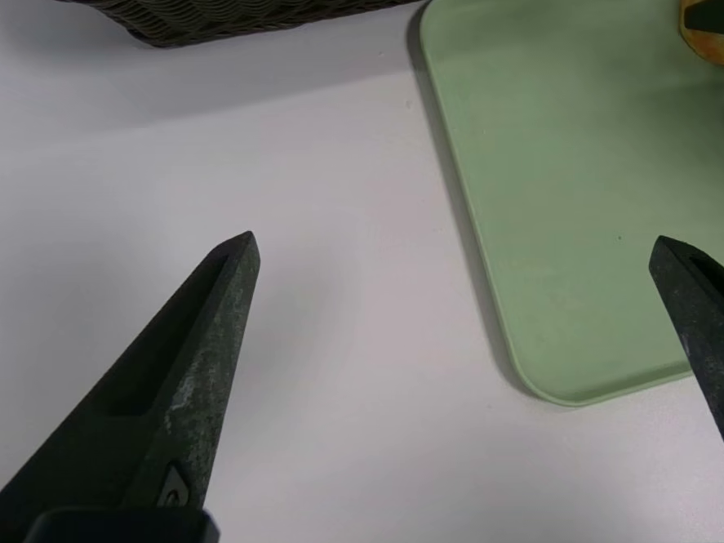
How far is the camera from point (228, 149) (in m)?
0.33

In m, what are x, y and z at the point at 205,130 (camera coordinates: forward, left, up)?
(0.332, 0.095, 0.086)

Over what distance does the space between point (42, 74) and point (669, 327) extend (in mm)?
411

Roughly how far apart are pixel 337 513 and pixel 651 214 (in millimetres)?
251

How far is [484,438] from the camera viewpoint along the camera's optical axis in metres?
0.28

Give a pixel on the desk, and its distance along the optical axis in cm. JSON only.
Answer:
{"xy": [100, 184], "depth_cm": 32.6}

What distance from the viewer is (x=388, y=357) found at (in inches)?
11.62

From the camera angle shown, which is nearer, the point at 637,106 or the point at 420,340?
the point at 420,340

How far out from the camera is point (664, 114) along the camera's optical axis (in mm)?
319

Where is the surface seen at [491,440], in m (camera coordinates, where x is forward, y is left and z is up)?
(0.282, -0.071, -0.092)

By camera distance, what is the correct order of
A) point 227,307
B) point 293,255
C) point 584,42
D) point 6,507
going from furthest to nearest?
1. point 584,42
2. point 293,255
3. point 227,307
4. point 6,507

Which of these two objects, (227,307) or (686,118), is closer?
(227,307)

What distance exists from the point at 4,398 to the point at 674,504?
1.201ft

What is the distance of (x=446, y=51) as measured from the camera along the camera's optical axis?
335 millimetres

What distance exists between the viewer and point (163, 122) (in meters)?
0.33

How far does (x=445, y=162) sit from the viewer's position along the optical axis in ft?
1.05

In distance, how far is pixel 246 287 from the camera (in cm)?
11.6
